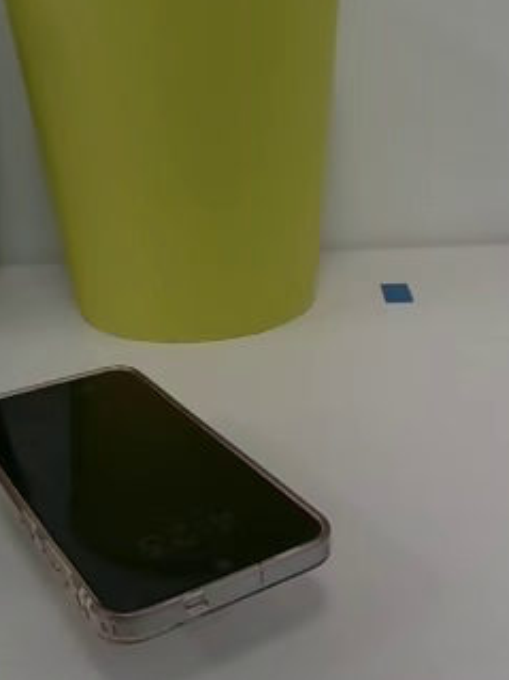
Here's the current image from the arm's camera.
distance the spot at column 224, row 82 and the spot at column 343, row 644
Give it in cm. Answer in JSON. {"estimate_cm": 29.2}
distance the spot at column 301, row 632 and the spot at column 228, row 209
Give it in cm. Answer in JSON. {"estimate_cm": 26.3}
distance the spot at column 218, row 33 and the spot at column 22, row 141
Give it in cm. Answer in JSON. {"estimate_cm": 25.0}
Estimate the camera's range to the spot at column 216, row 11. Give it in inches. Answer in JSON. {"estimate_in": 16.5}
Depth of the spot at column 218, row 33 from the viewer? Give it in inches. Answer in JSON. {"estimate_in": 16.8}
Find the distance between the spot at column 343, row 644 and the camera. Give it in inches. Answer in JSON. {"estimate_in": 10.4}
